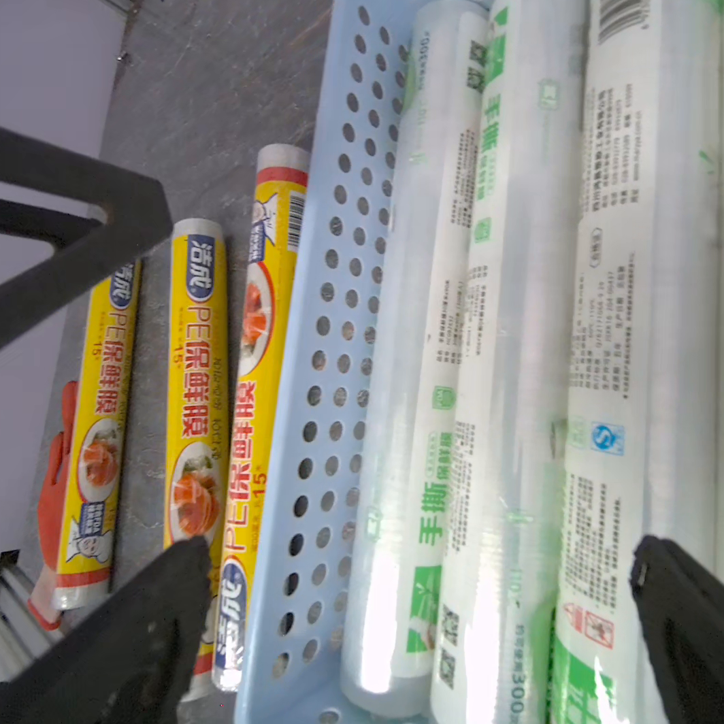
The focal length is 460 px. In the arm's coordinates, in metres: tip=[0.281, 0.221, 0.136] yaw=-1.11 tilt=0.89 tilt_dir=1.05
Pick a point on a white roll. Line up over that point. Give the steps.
White roll: pixel (507, 472)
Where the gripper would land: (556, 515)
Offset right in the image ≈ -0.015 m
Offset up in the image ≈ 0.013 m
Image right, in the arm's axes = (cos(yaw), sin(yaw)) = (cos(-1.11), sin(-1.11)) = (0.445, -0.896)
Image up, in the arm's axes = (-sin(yaw), cos(yaw)) = (0.896, 0.445)
Move = offset right * image right + offset up * image up = -0.015 * (0.445, -0.896) + 0.013 * (0.896, 0.445) = (0.005, 0.019) m
Goal = tip + move = (0.281, 0.221) + (0.005, 0.019) = (0.286, 0.240) m
Distance to move = sqrt(0.005^2 + 0.019^2) = 0.01965 m
Lined up already (within 0.02 m)? 0.01965 < 0.02, so yes
